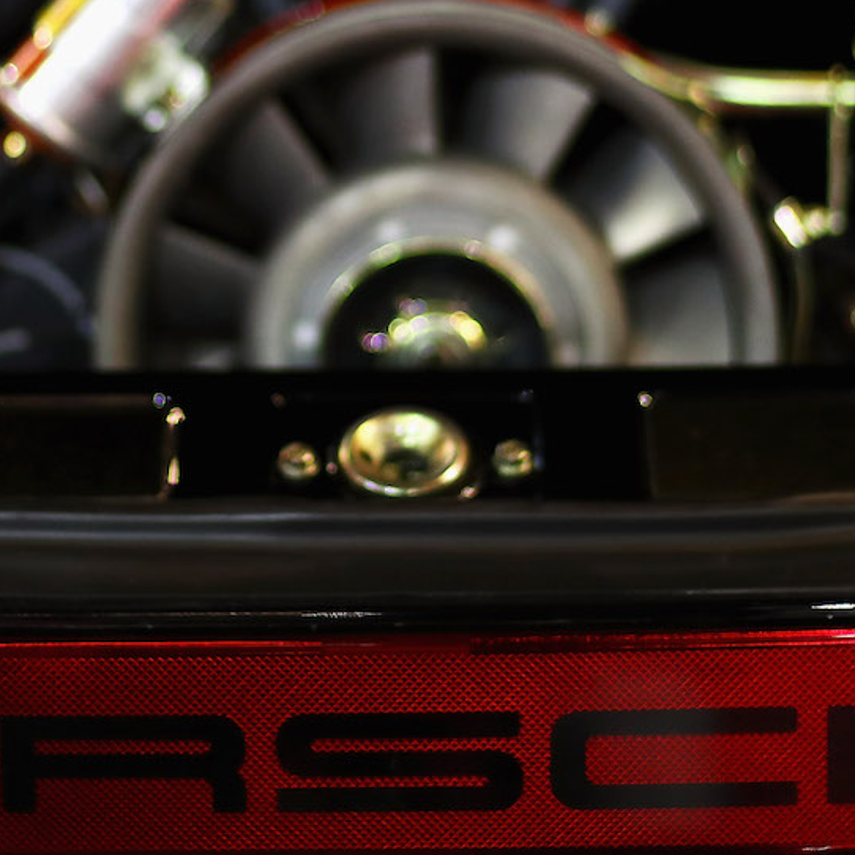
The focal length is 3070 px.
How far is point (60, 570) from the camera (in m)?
0.992
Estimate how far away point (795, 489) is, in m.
1.005
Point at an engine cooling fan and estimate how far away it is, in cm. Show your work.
Position in the image: (437, 205)
Edges: (125, 205), (750, 205)
Size in pixels = 750 - 125 = 625 px
Real size: about 24.5 cm
Depth = focal length * real size / size in pixels = 3070 * 24.5 / 625 = 120.3 cm
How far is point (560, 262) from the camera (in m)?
1.189
